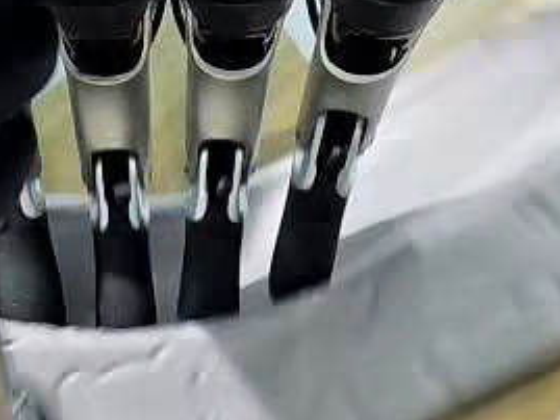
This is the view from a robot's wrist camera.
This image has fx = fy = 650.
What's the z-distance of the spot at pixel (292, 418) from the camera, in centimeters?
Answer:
10.9 cm
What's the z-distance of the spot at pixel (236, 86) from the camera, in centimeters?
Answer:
11.5 cm
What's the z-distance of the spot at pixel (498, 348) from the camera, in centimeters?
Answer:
11.0 cm
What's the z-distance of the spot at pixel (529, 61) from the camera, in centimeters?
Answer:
15.3 cm
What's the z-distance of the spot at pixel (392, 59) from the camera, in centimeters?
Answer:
11.0 cm
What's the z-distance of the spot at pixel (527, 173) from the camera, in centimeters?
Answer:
12.0 cm
